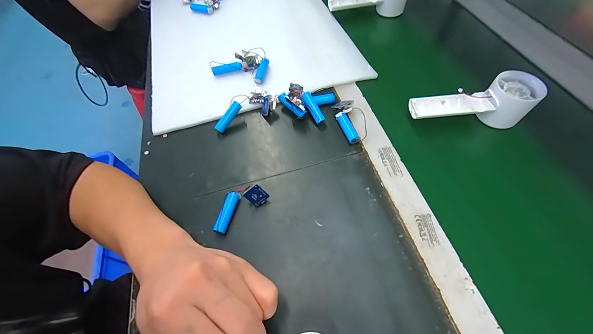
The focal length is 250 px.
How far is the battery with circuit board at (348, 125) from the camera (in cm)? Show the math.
Opposite edges: (340, 101), (362, 140)
Real span ≈ 6.5 cm
Span in pixels = √((362 - 340)² + (140 - 101)²) = 45 px
Depth = focal length × real span / span in pixels = 250 × 6.5 / 45 = 36.1 cm
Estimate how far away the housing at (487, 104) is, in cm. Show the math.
Opposite edges: (414, 119), (543, 81)
Real span ≈ 18.4 cm
Span in pixels = √((543 - 414)² + (119 - 81)²) = 134 px
Depth = focal length × real span / span in pixels = 250 × 18.4 / 134 = 34.3 cm
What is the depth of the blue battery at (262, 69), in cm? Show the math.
Opposite edges: (265, 58), (256, 83)
Real span ≈ 4.5 cm
Span in pixels = √((265 - 256)² + (83 - 58)²) = 27 px
Depth = focal length × real span / span in pixels = 250 × 4.5 / 27 = 41.7 cm
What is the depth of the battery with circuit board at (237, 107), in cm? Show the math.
Opposite edges: (215, 124), (274, 101)
Real span ≈ 9.7 cm
Span in pixels = √((274 - 215)² + (124 - 101)²) = 63 px
Depth = focal length × real span / span in pixels = 250 × 9.7 / 63 = 38.5 cm
